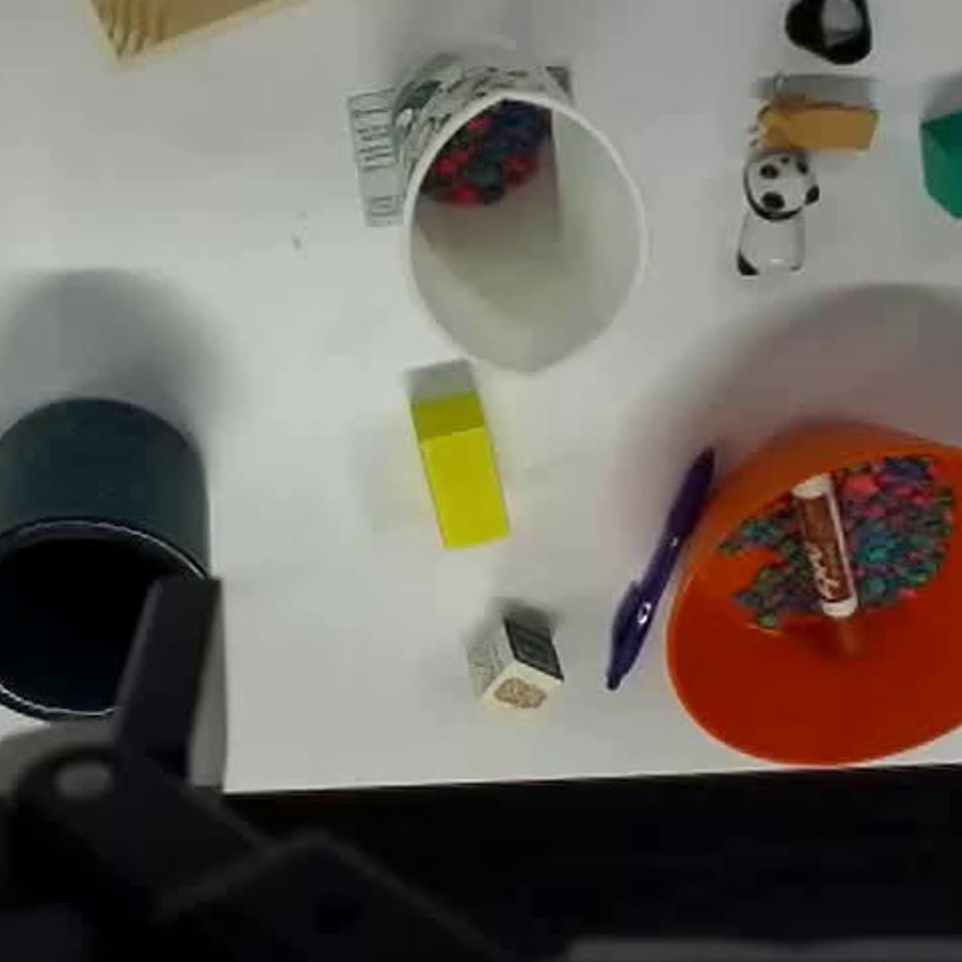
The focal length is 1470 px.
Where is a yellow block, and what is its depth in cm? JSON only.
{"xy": [450, 426], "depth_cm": 60.1}
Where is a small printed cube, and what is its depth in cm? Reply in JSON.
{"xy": [513, 663], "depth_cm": 67.0}
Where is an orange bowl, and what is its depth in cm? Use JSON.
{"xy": [798, 703], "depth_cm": 68.3}
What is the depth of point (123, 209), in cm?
56.2
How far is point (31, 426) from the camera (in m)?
0.597
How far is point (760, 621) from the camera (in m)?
0.702
